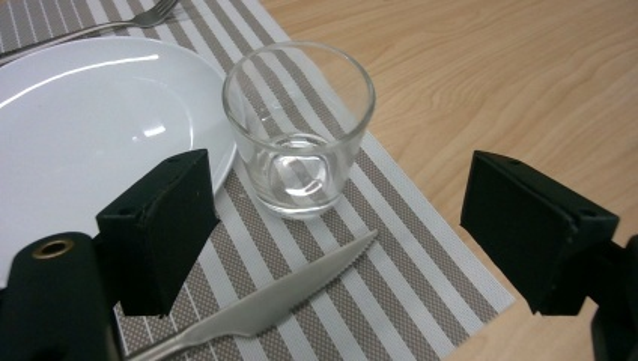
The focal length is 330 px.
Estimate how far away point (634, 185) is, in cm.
24.7
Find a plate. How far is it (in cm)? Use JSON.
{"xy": [112, 100], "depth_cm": 25.2}
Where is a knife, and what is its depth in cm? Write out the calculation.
Location: (262, 309)
Opposite edges: (251, 293), (268, 326)
Size in the image = √((268 - 251)² + (326 - 293)²) = 37 px
True size ≈ 2.1 cm
Depth = focal length × true size / size in the image = 330 × 2.1 / 37 = 18.7 cm
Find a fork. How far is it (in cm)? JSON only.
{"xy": [146, 18], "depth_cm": 30.6}
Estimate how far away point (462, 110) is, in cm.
27.5
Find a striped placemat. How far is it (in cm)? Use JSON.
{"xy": [417, 297], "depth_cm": 19.5}
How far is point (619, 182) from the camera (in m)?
0.25
